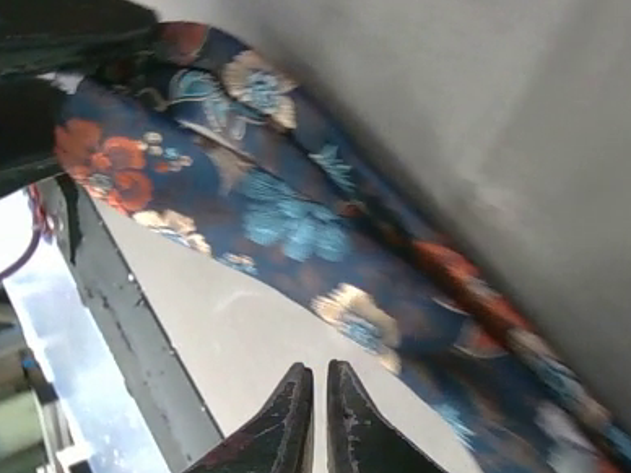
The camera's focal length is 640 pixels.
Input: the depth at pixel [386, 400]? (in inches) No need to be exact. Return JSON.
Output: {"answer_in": 7}
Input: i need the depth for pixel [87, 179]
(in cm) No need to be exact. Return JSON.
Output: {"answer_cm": 17}
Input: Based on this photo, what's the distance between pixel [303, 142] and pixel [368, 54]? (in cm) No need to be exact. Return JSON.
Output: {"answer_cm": 3}
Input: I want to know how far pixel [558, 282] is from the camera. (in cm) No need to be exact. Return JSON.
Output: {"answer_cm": 12}
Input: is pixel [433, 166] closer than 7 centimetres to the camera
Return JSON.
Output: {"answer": false}
